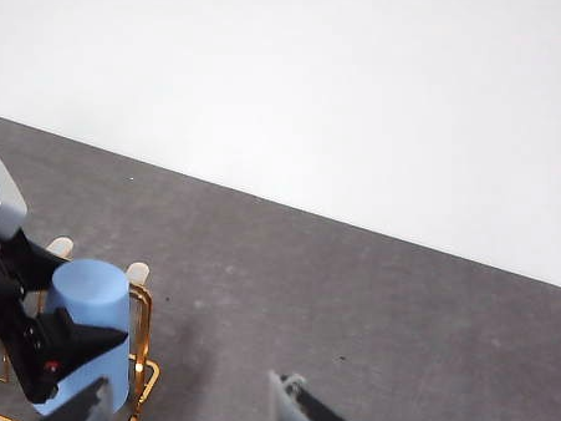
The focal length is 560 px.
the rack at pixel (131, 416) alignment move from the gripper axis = left by 70 millimeters, down by 256 millimeters
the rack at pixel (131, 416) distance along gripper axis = 358 millimeters
